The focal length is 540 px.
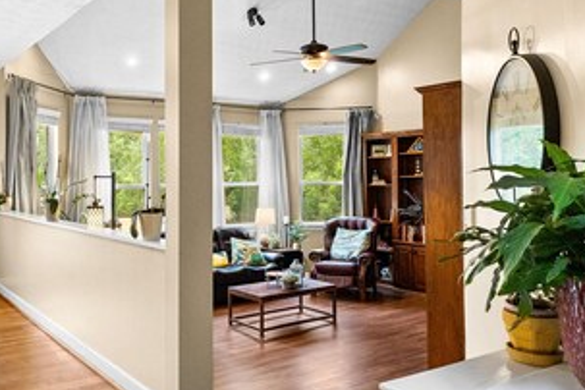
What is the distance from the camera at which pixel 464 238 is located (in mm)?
1736

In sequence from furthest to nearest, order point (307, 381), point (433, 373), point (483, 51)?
1. point (307, 381)
2. point (483, 51)
3. point (433, 373)

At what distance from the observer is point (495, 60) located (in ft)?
9.61

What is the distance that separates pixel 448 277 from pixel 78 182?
15.4ft

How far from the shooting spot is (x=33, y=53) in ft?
19.0

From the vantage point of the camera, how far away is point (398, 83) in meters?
7.44

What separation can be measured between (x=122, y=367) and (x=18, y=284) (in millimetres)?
2269

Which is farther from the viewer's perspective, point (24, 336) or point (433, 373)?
point (24, 336)

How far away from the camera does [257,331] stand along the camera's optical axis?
4717mm

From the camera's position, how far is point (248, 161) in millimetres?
8411

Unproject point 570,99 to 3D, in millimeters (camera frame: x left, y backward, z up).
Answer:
(-1043, -2367, 382)

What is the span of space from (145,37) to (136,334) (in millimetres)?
3881

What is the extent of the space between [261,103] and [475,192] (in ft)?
18.1

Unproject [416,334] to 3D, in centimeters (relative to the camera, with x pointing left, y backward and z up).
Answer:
(-98, -495, -118)

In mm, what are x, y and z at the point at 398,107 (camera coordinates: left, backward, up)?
(-1307, -7475, 1173)

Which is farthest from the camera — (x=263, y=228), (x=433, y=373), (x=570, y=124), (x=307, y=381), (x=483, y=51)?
(x=263, y=228)

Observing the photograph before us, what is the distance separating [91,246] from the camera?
329 centimetres

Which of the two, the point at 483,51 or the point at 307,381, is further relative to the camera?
the point at 307,381

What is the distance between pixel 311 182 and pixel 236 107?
1634 millimetres

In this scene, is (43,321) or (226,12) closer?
(43,321)

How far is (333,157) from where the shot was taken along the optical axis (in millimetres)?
8427

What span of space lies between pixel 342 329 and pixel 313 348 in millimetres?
722

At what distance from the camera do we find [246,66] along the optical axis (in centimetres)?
709
